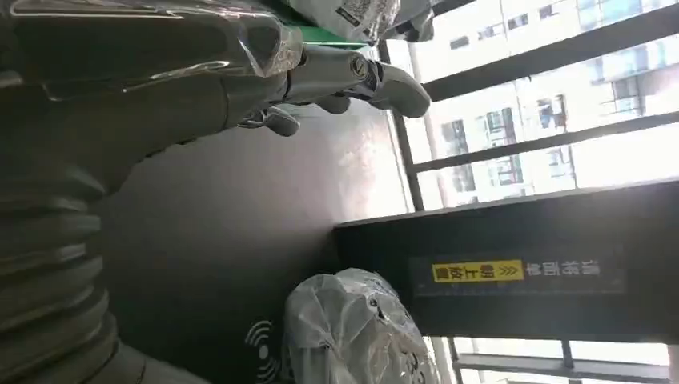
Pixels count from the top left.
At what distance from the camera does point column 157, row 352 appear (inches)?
9.1
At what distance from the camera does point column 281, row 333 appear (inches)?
13.2
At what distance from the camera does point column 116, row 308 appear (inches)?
8.4
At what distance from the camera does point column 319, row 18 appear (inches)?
13.4
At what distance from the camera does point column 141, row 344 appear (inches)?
8.8
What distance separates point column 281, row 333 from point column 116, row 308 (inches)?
6.3
